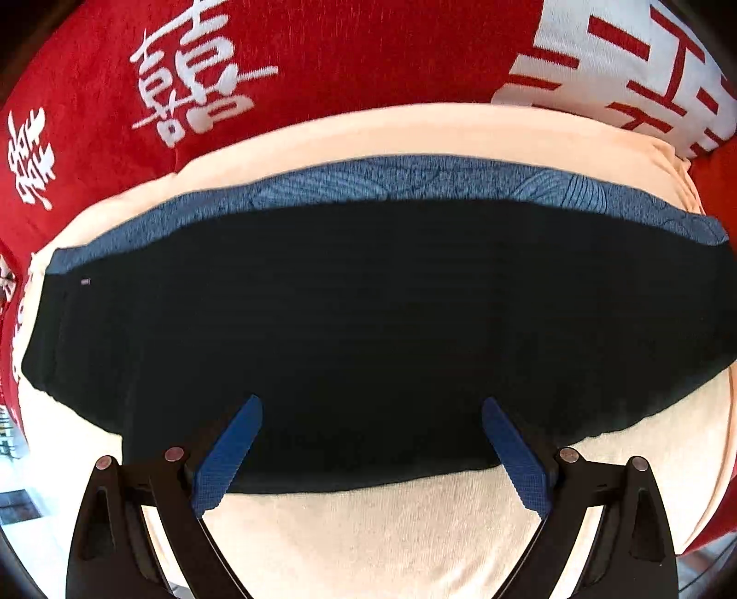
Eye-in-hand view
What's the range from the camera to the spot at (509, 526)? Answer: About 10.3 centimetres.
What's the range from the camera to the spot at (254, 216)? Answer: About 16.8 centimetres.
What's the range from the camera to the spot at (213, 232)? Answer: About 17.2 centimetres.
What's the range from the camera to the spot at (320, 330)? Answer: About 14.3 centimetres.
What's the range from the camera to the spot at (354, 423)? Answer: About 12.8 centimetres.
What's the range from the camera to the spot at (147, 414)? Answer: About 15.1 centimetres.
